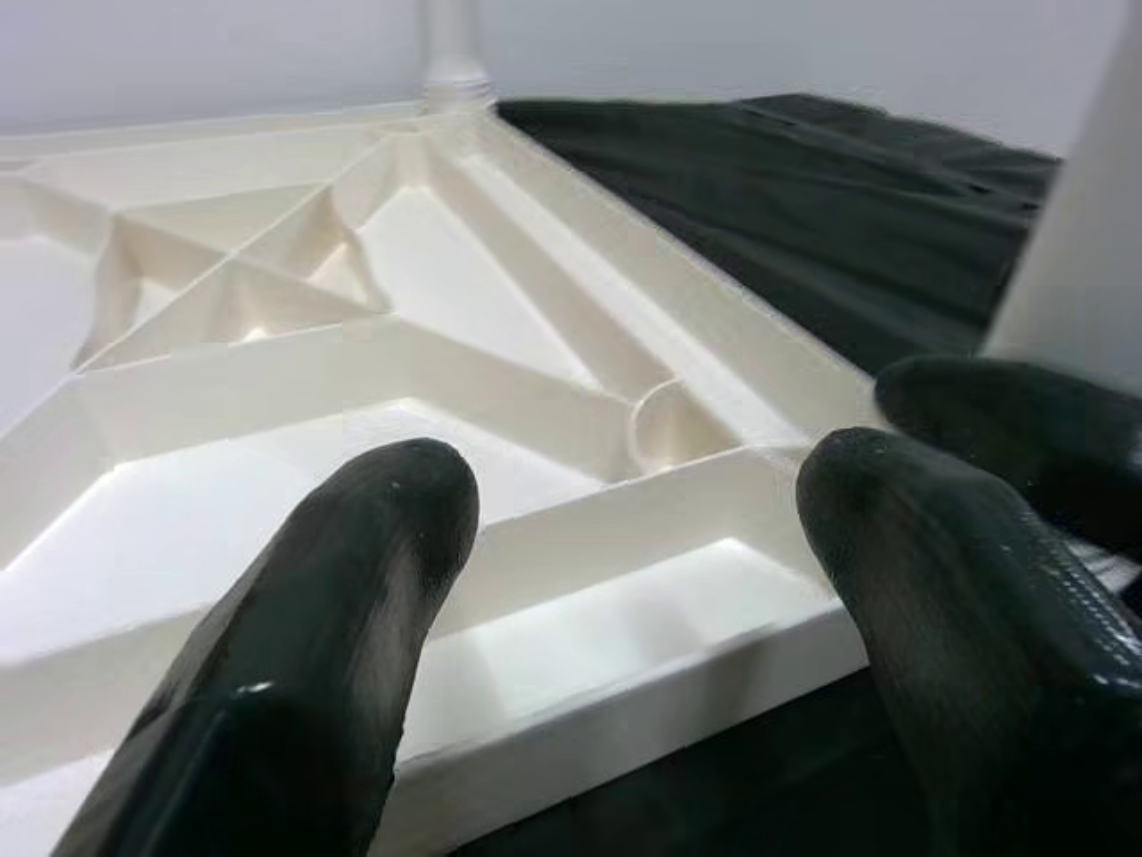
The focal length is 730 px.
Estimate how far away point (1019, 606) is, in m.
0.061
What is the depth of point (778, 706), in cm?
15.2
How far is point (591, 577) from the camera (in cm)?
17.0
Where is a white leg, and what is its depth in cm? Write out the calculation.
Location: (457, 84)
Edges: (425, 56), (479, 54)
Span in pixels = sqrt((479 - 425)**2 + (56 - 54)**2) = 54 px
Real span ~ 3.4 cm
Distance from the camera = focal length * real span / span in pixels = 730 * 3.4 / 54 = 46.0 cm
